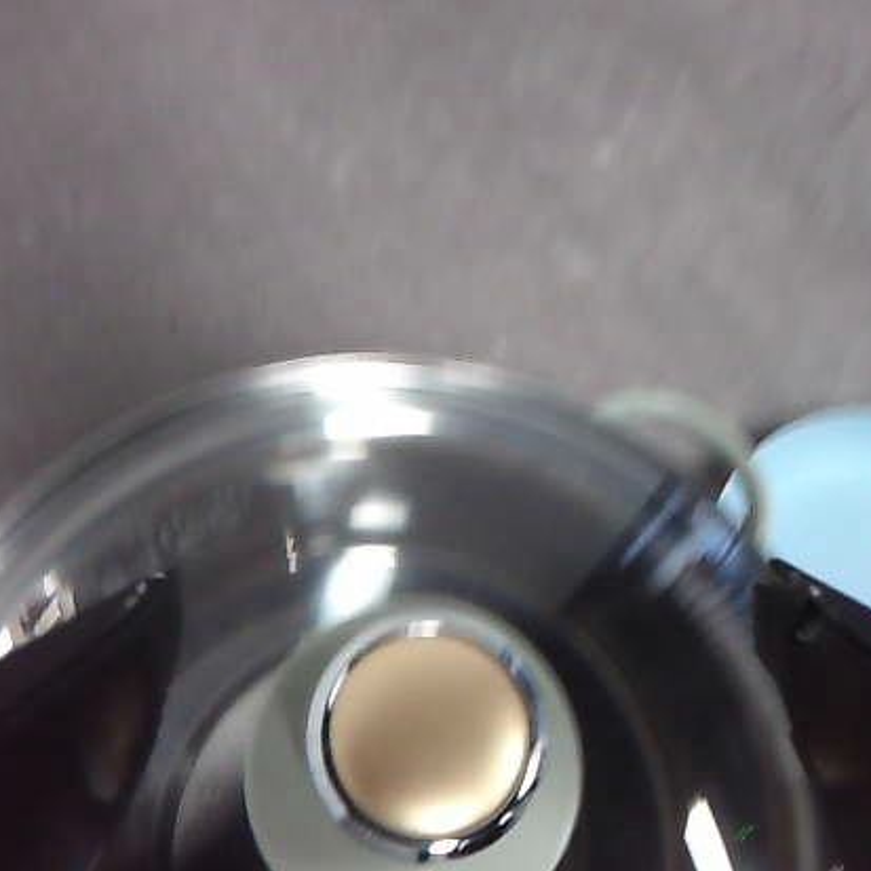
Would the pale green knob remain out ahead of the end effector after it moves 7 centimetres forward? (yes/no)
Answer:
No
What planar move lines the claw up with the pale green knob, no forward motion? Tell me briefly.
Answer:
Go 1.0 centimetres left and 5.7 centimetres down.
